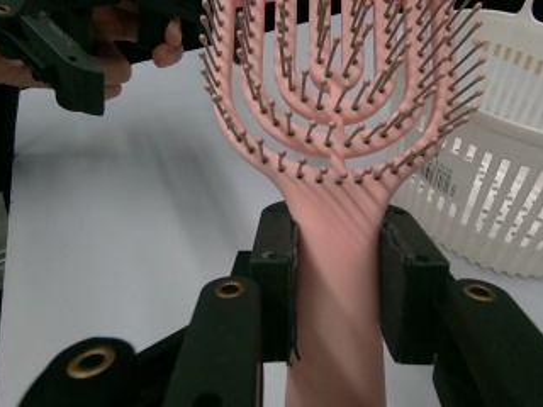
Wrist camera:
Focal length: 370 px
Q1. What distance is point 416,44 from the camera at?
A1. 8.3 cm

Q2. Which is farther out, the pink vented plastic hairbrush located at 336,109 or point 0,66?
A2. point 0,66

Q3. Please tell me the depth of point 14,245 as seen from the camera.
A3. 27.6 cm

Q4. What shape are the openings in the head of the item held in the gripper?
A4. Curved, nested U-shaped slots

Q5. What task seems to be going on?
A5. Gripping a hairbrush by its handle

Q6. is point 9,36 behind point 428,319 depth-wise
True or false?
A6. true

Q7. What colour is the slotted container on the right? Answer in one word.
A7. White

